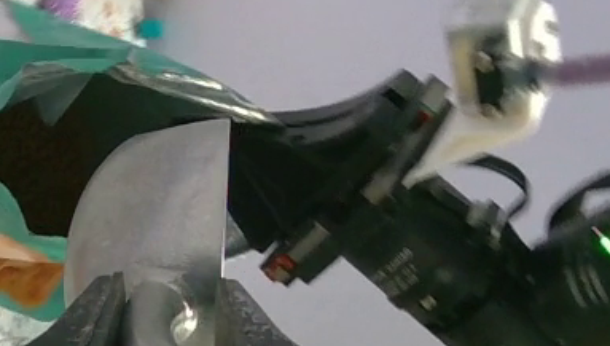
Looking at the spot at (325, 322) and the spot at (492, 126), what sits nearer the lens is the spot at (492, 126).
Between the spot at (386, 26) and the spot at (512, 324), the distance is 64.5 centimeters.
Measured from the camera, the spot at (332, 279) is 92.1 centimeters away.
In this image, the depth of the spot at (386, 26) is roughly 89.9 centimeters.
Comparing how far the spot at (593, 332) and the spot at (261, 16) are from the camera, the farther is the spot at (261, 16).
